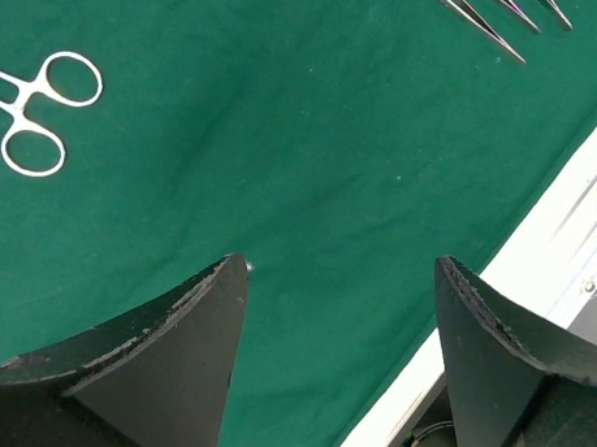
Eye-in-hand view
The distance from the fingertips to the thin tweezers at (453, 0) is 24.9 centimeters.
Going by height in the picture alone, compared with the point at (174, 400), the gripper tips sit higher.
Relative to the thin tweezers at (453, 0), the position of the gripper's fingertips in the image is lower.
